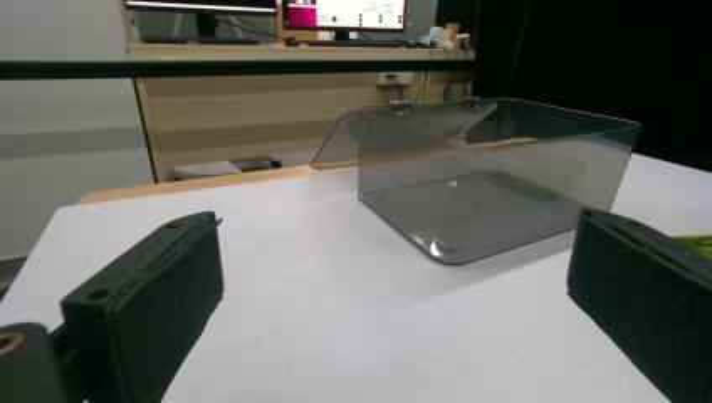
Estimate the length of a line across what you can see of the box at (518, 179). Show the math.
Actual size: about 25.6 cm
Edge pixels: (358, 187), (621, 174)
Size in pixels = sqrt((621 - 358)^2 + (187 - 174)^2) = 263 px
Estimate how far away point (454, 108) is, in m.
0.439
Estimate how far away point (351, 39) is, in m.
1.861
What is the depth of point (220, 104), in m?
1.363
